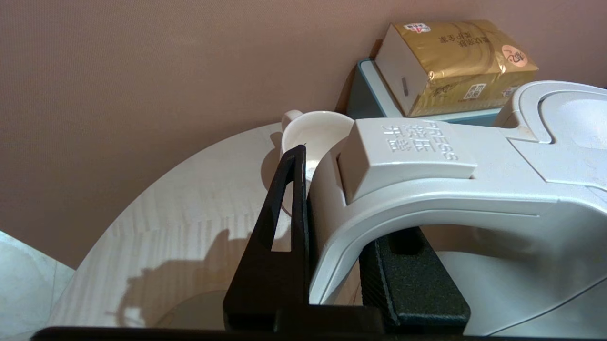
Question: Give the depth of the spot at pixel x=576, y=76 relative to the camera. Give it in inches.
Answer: That's 22.6 in.

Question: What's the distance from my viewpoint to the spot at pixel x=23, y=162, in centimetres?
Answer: I'd say 40.4 cm.

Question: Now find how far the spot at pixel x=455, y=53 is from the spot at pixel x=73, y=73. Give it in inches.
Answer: Looks like 15.5 in.

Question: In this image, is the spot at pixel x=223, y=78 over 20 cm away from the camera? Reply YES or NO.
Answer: YES

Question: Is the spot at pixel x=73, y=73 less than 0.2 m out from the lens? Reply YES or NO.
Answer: NO

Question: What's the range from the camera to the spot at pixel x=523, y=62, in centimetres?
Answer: 33.0 cm or so.

